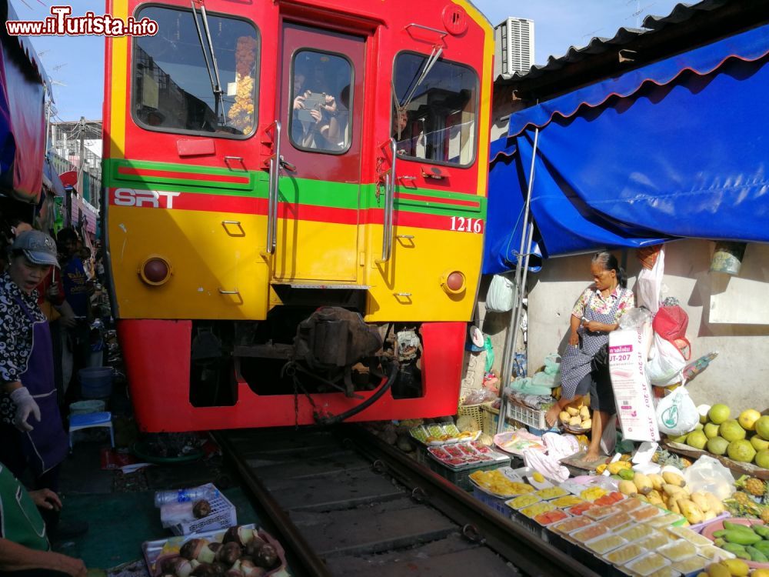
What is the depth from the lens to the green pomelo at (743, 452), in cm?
423.4
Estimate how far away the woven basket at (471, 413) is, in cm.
626.2
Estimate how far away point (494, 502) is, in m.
3.938
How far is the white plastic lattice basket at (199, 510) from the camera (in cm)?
334.4
